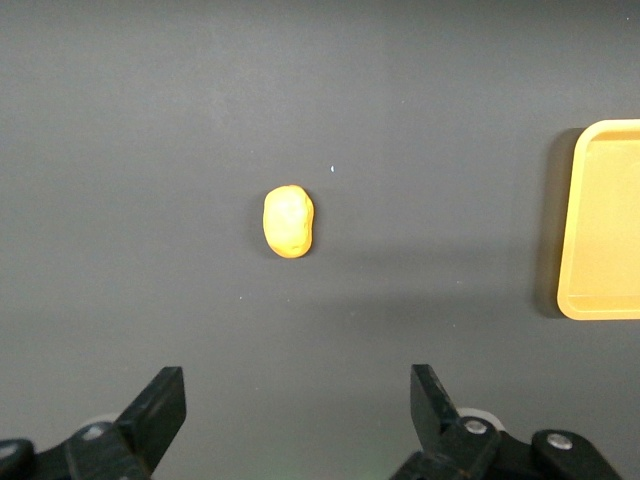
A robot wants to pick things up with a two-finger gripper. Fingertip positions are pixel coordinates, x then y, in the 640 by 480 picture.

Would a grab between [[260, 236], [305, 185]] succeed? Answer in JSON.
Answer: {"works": true}

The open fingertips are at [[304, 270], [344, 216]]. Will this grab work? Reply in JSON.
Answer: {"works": false, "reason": "misses"}

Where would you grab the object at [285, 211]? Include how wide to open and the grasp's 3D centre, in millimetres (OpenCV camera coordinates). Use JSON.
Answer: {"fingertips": [[257, 219], [321, 222]], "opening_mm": 81, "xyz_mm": [-43, -30, 494]}

